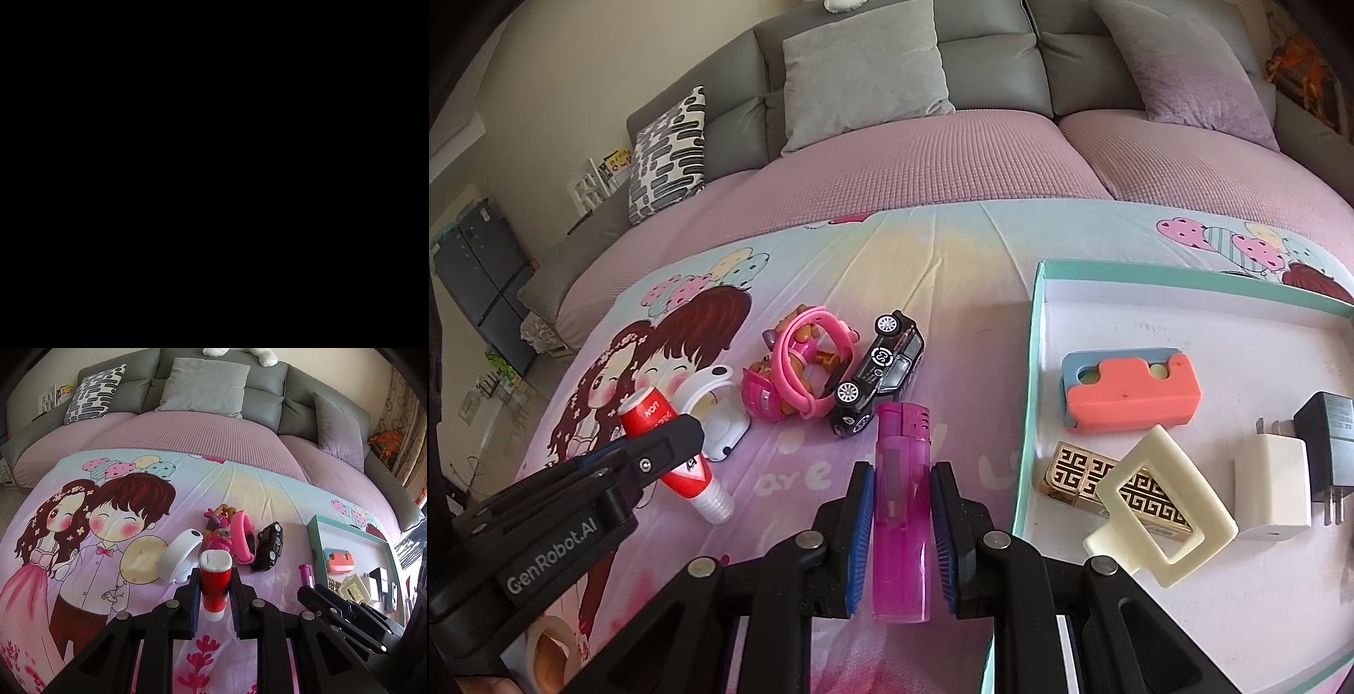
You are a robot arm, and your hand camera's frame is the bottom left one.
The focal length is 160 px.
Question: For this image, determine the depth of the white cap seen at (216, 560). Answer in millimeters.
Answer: 99 millimeters

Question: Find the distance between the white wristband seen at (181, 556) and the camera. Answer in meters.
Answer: 0.148 meters

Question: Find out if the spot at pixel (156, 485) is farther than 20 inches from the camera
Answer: no

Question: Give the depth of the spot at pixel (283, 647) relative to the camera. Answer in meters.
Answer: 0.047 meters

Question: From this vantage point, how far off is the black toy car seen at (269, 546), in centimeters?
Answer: 18.7 centimeters

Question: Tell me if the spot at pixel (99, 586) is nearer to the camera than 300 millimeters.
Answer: yes

